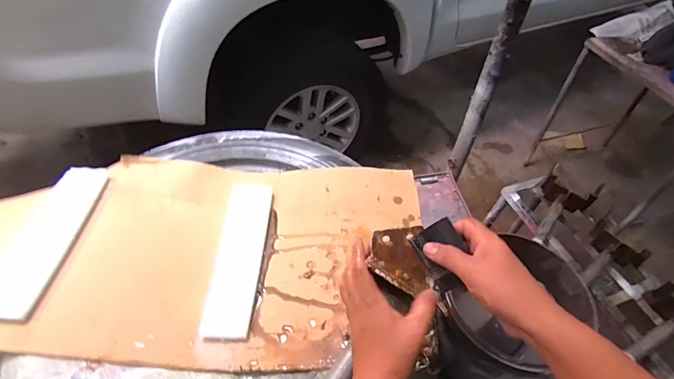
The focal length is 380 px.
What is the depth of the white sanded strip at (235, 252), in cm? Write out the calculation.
Edge pixels: (258, 183), (221, 340)
True size ≈ 27.8 cm
Size in pixels = sqrt((258 - 221)^2 + (340 - 183)^2) = 161 px
Distance from the camera = focal length * true size / size in pixels = 380 * 27.8 / 161 = 65.6 cm
